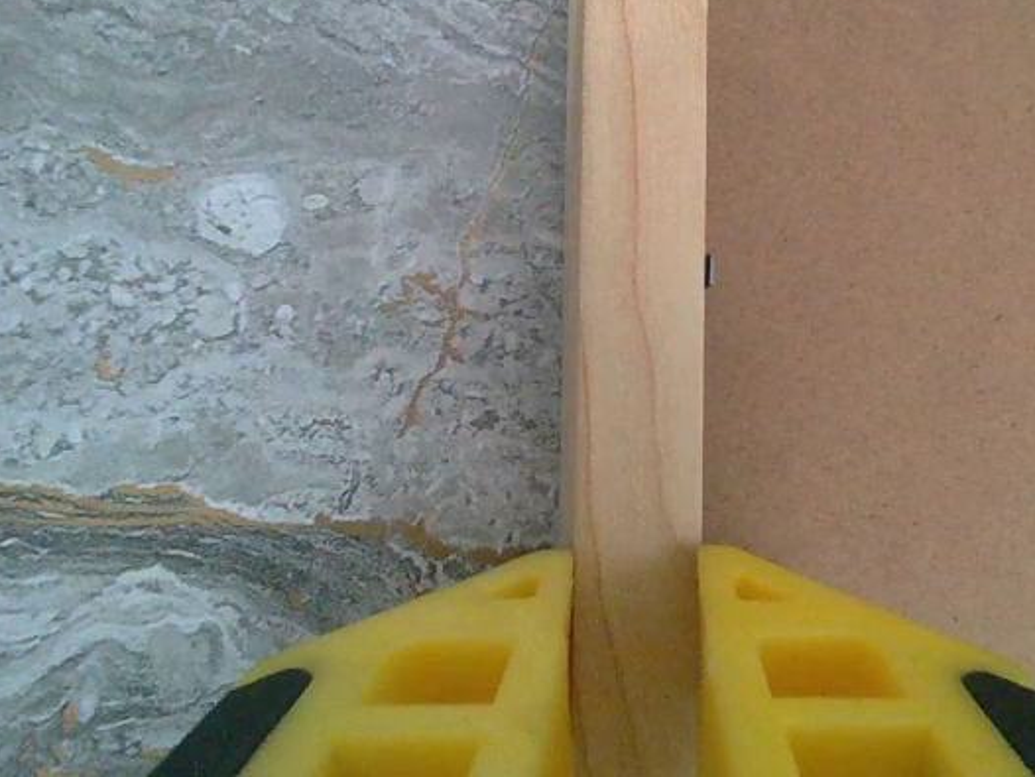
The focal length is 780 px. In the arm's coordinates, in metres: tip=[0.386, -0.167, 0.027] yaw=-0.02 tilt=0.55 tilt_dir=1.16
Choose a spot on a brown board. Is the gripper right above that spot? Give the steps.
Brown board: pixel (974, 303)
Going straight down, the gripper lands at: (634, 596)
Gap right in the picture ≈ 0.052 m
Gap up in the picture ≈ 0.036 m
Picture right, in the arm's axes = (cos(yaw), sin(yaw)) = (cos(-0.02), sin(-0.02)) = (1.000, -0.020)
Picture up, in the arm's axes = (-sin(yaw), cos(yaw)) = (0.020, 1.000)
Move = gap right × picture right + gap up × picture up = 0.052 × (1.000, -0.020) + 0.036 × (0.020, 1.000) = (0.053, 0.035) m
Goal = tip + move = (0.386, -0.167) + (0.053, 0.035) = (0.439, -0.132) m
Length of the move = √(0.053² + 0.035²) = 0.064 m
Lined up (within 0.02 m)? 0.064 ≥ 0.02, so no
